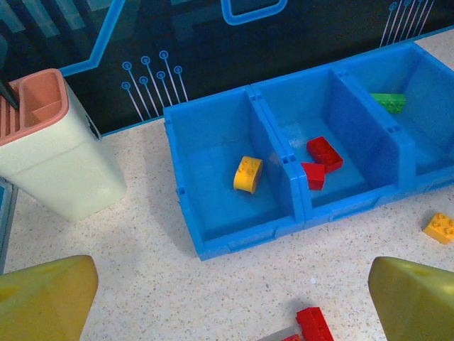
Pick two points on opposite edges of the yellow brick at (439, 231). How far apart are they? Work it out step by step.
True size ≈ 3.6 cm
Edge pixels: (435, 239), (449, 217)
Apparent size = √((449 - 435)² + (239 - 217)²) = 26 px
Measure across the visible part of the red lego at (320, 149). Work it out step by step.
True size ≈ 6.7 cm
Edge pixels: (312, 140), (336, 168)
Apparent size = √((336 - 312)² + (168 - 140)²) = 37 px
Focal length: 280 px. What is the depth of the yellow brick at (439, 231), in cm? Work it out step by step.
Depth = focal length · true size / apparent size = 280 · 3.6 / 26 = 38.8 cm
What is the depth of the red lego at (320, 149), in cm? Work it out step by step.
Depth = focal length · true size / apparent size = 280 · 6.7 / 37 = 50.7 cm
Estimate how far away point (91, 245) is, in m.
0.452
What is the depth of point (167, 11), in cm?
48.1
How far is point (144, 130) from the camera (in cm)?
59.9
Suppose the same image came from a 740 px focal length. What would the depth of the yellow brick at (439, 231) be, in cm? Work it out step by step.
Depth = focal length · true size / apparent size = 740 · 3.6 / 26 = 102.5 cm
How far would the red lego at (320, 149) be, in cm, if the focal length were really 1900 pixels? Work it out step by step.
Depth = focal length · true size / apparent size = 1900 · 6.7 / 37 = 344.1 cm
